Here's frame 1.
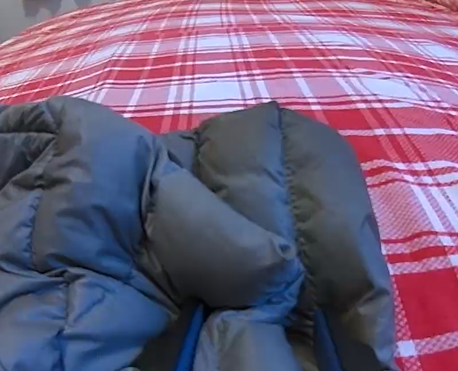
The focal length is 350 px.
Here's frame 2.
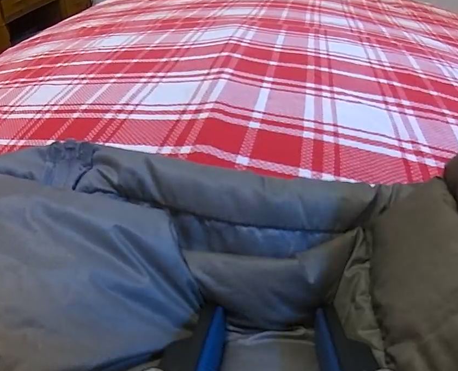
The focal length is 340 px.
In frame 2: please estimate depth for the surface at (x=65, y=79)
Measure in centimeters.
Roughly 35.4cm.
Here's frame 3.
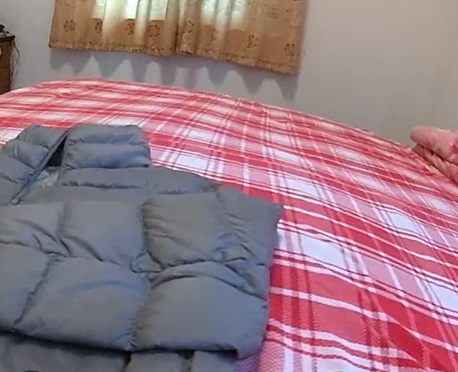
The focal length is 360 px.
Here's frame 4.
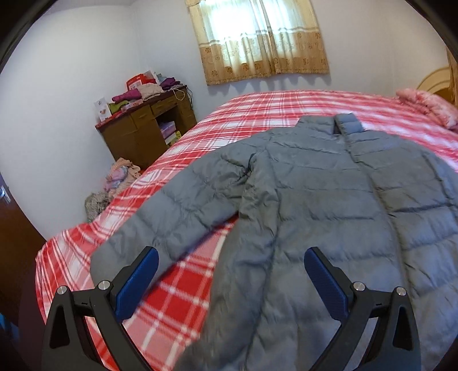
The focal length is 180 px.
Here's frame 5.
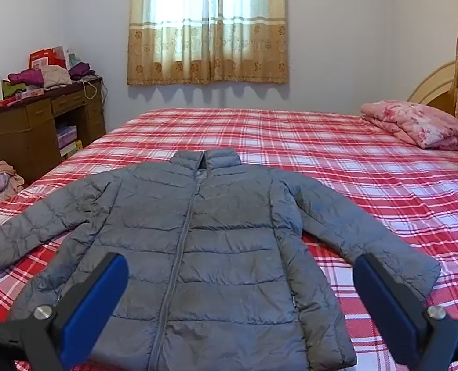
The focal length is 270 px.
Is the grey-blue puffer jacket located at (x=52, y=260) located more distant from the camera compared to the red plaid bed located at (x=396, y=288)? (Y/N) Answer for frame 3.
N.
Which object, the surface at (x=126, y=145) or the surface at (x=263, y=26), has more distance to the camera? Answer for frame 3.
The surface at (x=263, y=26).
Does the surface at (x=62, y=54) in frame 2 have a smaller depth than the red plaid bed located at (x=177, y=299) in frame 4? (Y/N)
N.
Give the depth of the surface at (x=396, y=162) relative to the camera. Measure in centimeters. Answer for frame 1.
Roughly 21.5cm.
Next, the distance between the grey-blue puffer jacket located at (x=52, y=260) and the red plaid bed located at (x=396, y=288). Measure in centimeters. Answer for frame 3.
Roughly 29.8cm.
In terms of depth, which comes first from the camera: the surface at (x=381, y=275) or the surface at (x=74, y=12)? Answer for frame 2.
The surface at (x=381, y=275).
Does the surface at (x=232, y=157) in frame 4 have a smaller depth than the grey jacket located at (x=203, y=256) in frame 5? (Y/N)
Y.
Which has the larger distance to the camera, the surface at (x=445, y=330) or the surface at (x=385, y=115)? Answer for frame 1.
The surface at (x=385, y=115).
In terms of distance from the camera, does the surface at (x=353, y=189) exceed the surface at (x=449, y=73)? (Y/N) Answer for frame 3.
N.
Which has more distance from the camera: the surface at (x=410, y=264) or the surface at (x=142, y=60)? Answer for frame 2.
The surface at (x=142, y=60).
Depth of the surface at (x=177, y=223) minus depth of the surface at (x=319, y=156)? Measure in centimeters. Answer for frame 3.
Roughly -42.6cm.
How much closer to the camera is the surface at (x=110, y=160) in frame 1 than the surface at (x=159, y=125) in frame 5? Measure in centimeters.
118.2cm.
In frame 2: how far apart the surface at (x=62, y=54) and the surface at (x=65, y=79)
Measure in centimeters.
Roughly 13.1cm.
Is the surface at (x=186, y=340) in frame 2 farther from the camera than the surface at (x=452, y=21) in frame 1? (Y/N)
N.
